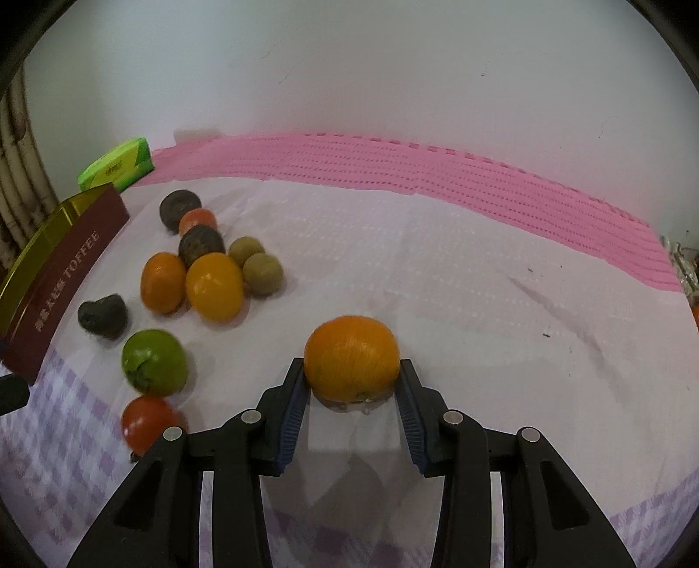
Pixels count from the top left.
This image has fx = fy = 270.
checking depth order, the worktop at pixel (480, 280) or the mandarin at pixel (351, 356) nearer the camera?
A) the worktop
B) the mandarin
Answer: B)
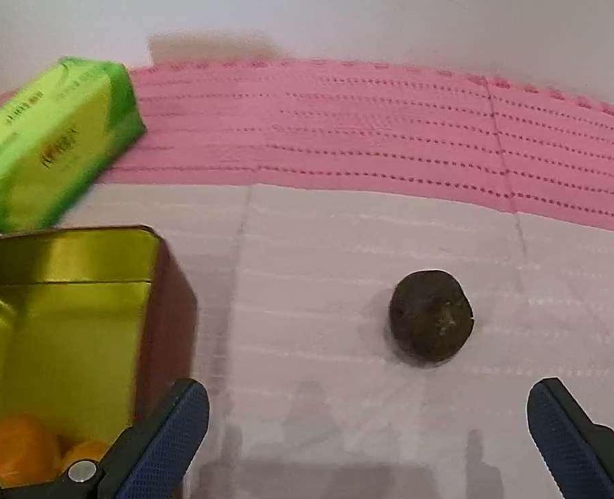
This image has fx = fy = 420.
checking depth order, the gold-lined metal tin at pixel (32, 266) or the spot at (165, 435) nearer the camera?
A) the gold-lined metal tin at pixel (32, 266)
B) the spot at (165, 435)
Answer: B)
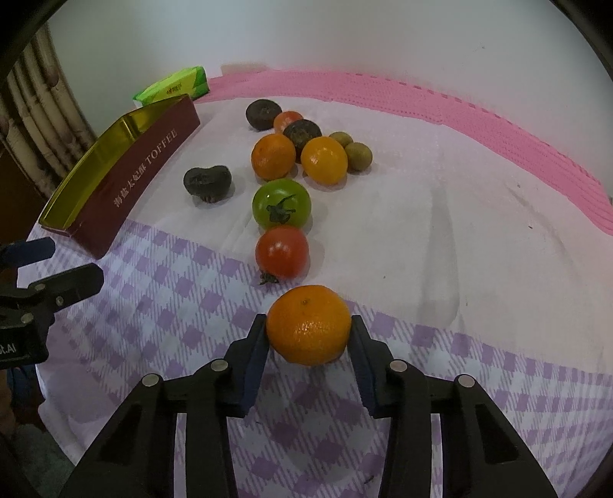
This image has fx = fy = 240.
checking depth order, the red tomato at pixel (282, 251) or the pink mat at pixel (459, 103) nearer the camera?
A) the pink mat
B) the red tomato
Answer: B)
